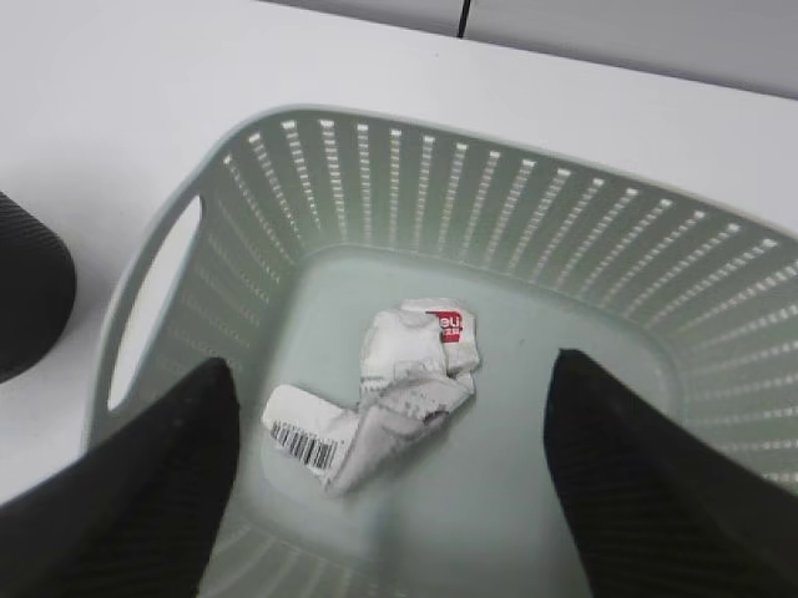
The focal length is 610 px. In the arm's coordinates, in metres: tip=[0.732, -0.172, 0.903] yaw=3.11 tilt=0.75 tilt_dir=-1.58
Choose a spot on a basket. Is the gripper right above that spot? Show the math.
Basket: pixel (339, 214)
Where the gripper would land: (396, 438)
Offset right in the image ≈ -0.020 m
Offset up in the image ≈ 0.078 m
Image right, in the arm's axes = (cos(yaw), sin(yaw)) = (cos(3.11), sin(3.11)) = (-1.000, 0.032)
Image up, in the arm's axes = (-sin(yaw), cos(yaw)) = (-0.032, -1.000)
Move = offset right × image right + offset up × image up = -0.020 × (-1.000, 0.032) + 0.078 × (-0.032, -1.000) = (0.018, -0.079) m
New position = tip + move = (0.732, -0.172) + (0.018, -0.079) = (0.750, -0.251) m
Length of the move = √(0.018² + (-0.079)²) = 0.081 m
Lined up (within 0.02 m)? 0.081 ≥ 0.02, so no
